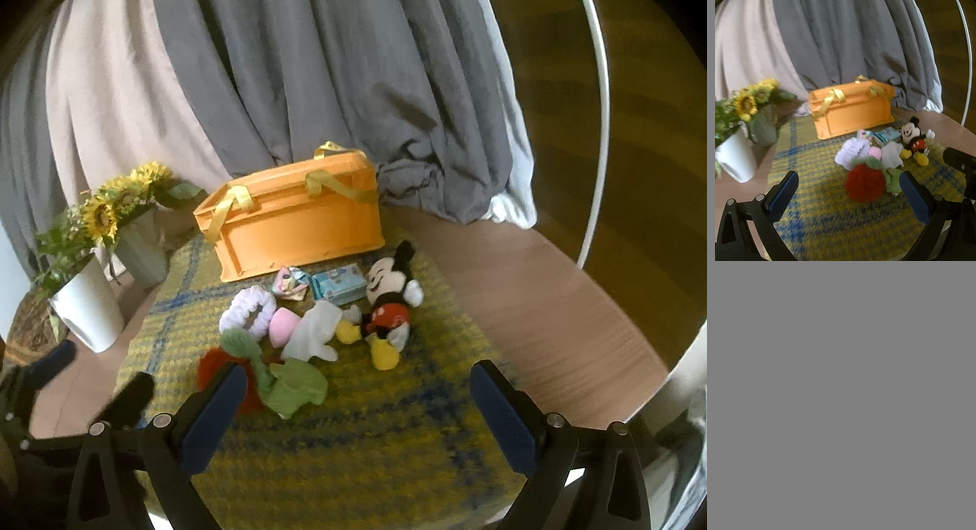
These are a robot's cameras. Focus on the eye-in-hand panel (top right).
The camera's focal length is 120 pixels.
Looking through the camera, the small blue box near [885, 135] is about 34.5 cm away.
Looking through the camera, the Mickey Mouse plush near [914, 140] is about 28.9 cm away.
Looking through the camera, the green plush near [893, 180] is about 20.8 cm away.
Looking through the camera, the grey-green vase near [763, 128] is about 41.5 cm away.
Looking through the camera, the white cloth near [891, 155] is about 27.2 cm away.
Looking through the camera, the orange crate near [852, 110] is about 40.0 cm away.
